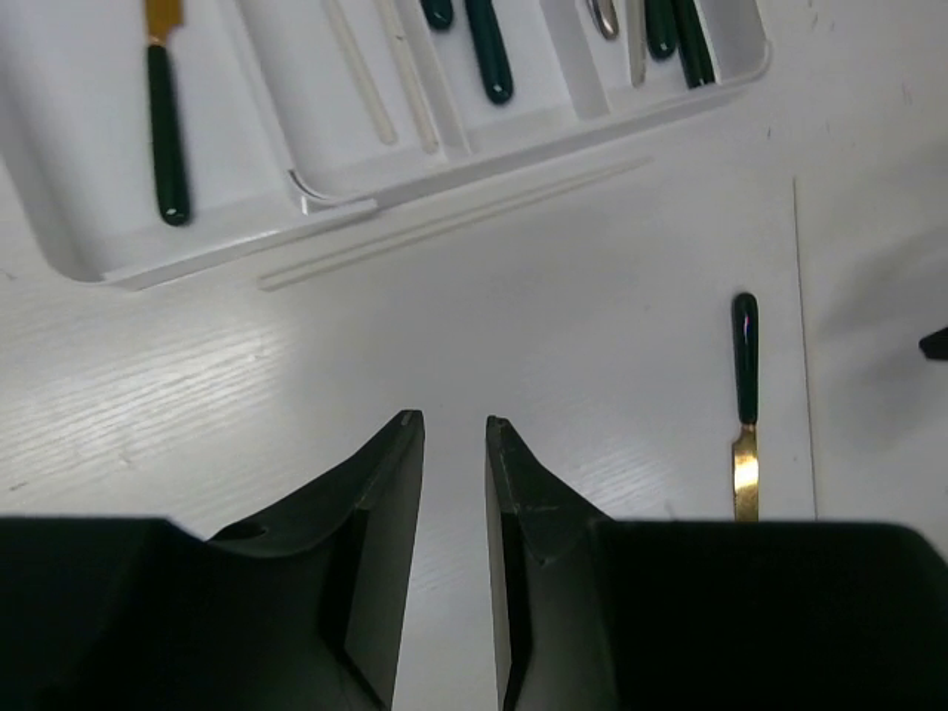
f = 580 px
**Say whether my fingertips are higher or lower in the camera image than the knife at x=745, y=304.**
lower

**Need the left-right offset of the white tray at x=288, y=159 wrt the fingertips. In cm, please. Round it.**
7 centimeters to the left

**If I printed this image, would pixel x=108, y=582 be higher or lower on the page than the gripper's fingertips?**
lower

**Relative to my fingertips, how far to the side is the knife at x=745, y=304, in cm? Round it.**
17 centimeters to the right

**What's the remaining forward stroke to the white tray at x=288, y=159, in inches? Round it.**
6 inches

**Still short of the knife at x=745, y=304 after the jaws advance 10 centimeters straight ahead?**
yes

